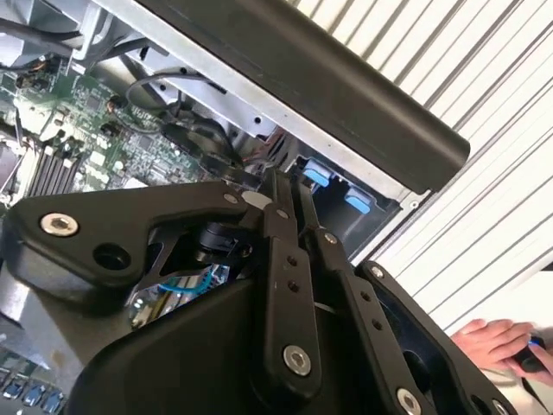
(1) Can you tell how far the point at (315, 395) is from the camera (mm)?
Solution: Roughly 62 mm
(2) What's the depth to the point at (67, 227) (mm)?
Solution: Roughly 70 mm
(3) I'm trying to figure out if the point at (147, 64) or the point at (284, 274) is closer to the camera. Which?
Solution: The point at (284, 274)
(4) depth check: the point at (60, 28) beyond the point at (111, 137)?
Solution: Nope
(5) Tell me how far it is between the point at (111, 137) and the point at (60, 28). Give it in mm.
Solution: Roughly 114 mm
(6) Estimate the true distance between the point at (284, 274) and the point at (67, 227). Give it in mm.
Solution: Roughly 50 mm
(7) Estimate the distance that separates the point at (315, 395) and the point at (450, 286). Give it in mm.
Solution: Roughly 429 mm
